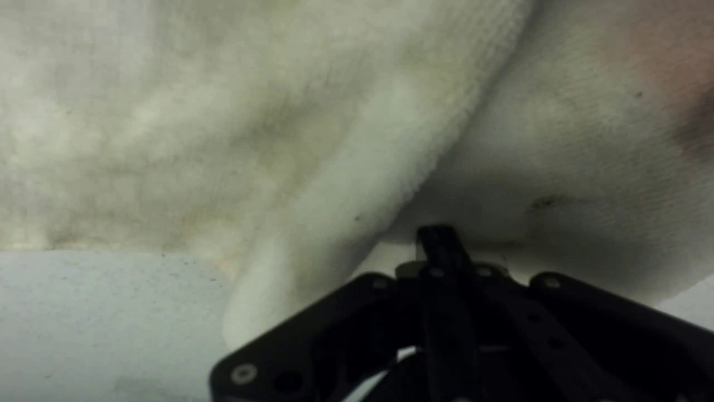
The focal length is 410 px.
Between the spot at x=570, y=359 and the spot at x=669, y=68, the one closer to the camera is the spot at x=570, y=359.
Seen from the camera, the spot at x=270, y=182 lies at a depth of 0.146 m.
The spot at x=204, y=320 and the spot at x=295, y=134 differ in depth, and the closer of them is the spot at x=295, y=134.
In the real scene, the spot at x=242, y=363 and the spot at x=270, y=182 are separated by 0.071 m, point to point.
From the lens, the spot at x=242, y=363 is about 0.089 m away.
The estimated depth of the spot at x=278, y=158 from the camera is 0.139 m.
